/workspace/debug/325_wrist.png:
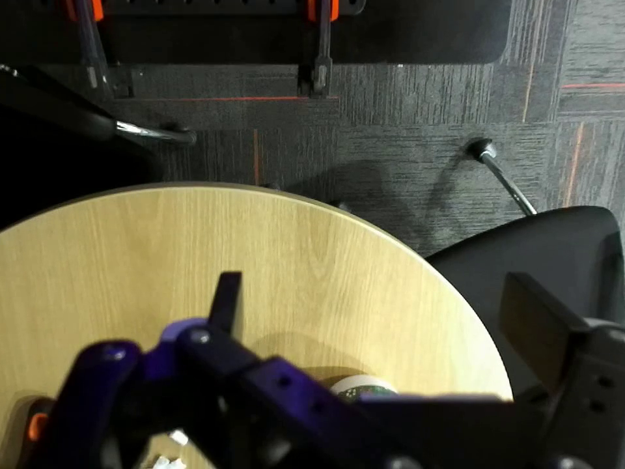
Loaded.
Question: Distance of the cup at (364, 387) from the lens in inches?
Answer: about 23.2 in

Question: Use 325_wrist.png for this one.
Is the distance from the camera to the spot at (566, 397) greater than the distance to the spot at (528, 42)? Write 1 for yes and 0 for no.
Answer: 0

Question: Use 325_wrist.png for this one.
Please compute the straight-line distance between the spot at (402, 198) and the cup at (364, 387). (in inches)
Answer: about 35.6 in

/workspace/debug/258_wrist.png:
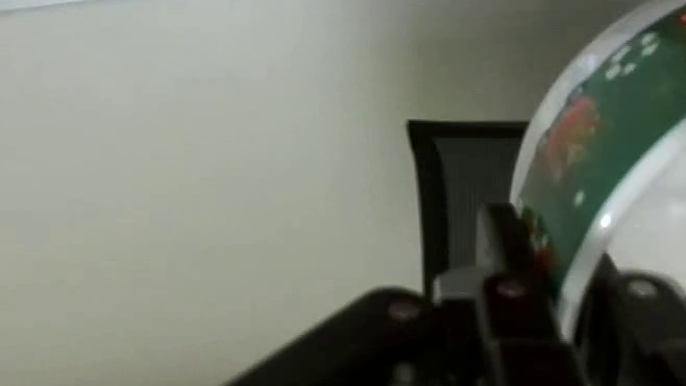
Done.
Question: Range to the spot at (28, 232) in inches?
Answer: about 58.6 in

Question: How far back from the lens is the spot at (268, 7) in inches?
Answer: about 51.3 in

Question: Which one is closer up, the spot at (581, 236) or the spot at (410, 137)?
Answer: the spot at (581, 236)

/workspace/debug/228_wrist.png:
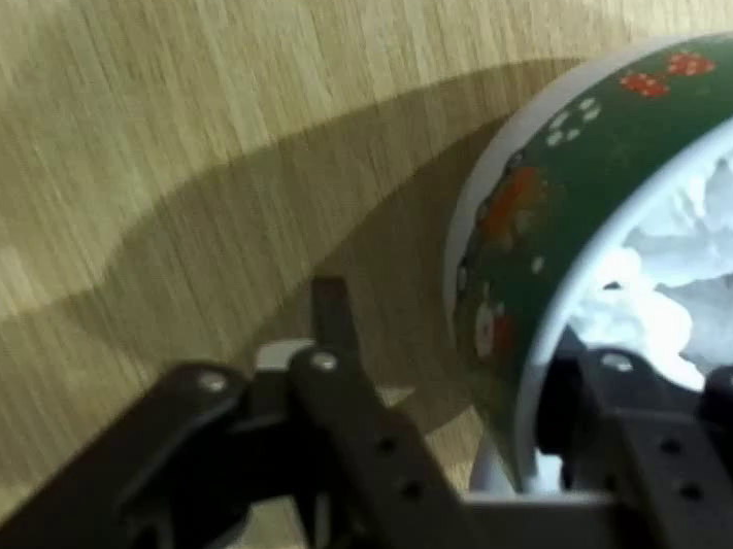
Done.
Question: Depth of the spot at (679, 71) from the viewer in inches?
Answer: about 5.6 in

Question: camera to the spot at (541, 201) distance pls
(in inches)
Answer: about 5.7 in

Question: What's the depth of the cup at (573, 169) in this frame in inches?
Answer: about 5.5 in

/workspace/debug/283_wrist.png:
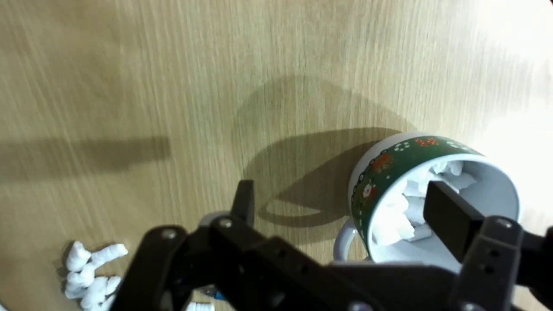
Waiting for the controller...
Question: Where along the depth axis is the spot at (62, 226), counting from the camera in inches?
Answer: about 11.9 in

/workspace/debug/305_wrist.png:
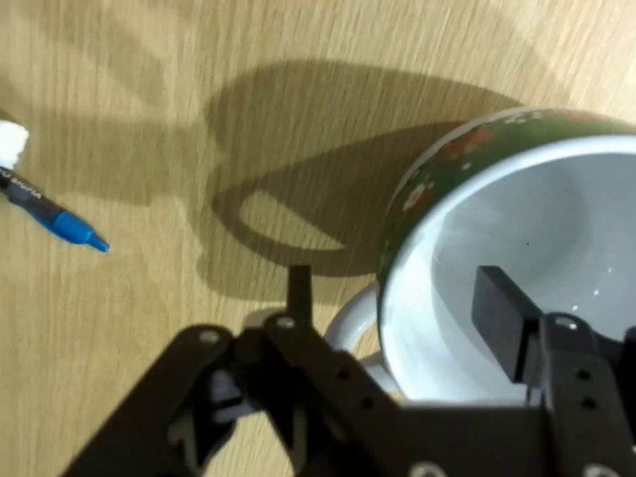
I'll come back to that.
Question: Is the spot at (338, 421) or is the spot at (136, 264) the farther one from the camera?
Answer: the spot at (136, 264)

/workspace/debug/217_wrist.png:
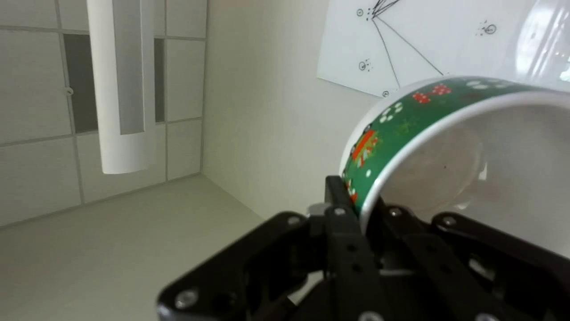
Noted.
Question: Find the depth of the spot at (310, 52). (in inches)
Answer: about 38.8 in

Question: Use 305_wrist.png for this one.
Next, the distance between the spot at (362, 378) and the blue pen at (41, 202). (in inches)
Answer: about 8.1 in

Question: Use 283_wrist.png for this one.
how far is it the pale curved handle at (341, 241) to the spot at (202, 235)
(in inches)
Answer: about 8.3 in

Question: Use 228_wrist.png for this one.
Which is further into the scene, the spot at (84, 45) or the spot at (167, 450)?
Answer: the spot at (84, 45)

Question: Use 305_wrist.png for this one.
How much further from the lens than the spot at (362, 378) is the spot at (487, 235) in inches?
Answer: about 5.3 in

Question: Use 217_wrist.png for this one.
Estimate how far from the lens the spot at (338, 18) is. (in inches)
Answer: about 35.9 in

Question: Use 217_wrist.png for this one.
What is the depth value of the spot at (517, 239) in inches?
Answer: about 4.3 in

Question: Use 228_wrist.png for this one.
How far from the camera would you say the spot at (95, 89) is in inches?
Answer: about 7.0 in

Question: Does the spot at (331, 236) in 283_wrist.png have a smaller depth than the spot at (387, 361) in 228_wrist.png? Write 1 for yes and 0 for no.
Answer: 0

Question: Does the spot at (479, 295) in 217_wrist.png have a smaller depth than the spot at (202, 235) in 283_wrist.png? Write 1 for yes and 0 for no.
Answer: 1

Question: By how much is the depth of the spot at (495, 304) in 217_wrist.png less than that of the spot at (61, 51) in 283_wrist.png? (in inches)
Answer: 6.8 in

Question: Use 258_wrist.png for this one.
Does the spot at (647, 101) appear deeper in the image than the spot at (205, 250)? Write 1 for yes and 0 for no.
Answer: 0

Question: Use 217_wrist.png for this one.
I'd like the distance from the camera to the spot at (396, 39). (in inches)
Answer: about 33.0 in

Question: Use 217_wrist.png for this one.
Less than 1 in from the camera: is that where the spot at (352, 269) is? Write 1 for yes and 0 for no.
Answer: 0

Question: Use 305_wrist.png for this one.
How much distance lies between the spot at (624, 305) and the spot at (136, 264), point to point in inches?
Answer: about 8.9 in

